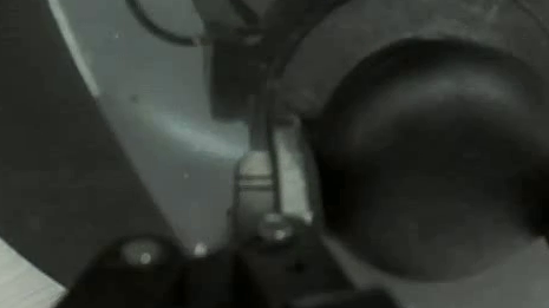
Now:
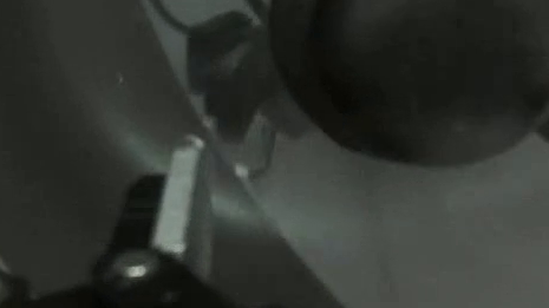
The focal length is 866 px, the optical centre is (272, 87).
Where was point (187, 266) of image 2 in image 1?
on the gripper
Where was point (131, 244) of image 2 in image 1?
on the gripper
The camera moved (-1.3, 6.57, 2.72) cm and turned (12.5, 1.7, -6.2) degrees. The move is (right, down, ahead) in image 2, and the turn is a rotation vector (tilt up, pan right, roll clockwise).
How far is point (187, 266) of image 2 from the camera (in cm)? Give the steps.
Same point in image 1: it moves with the camera, so can't triangulate
Depth ≈ 11.9 cm
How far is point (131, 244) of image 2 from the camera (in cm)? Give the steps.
Same point in image 1: it moves with the camera, so can't triangulate
Depth ≈ 12.7 cm
